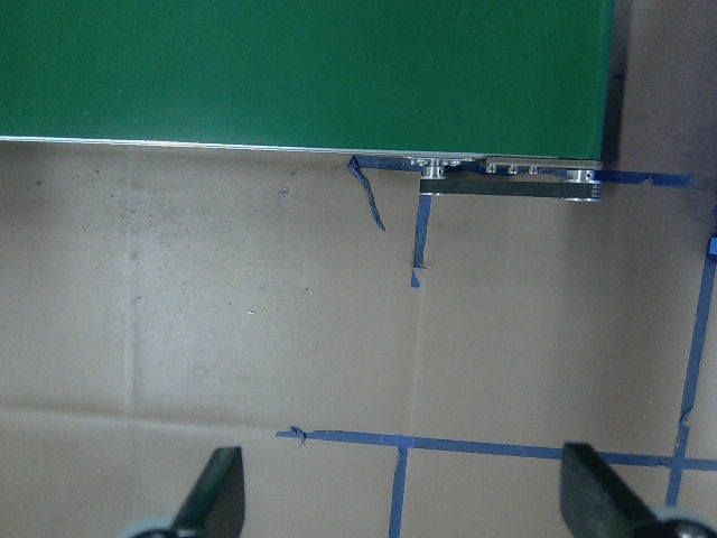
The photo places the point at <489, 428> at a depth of 46 centimeters.
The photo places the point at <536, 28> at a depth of 35 centimeters.
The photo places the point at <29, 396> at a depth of 47 centimeters.
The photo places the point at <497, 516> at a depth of 46 centimeters.
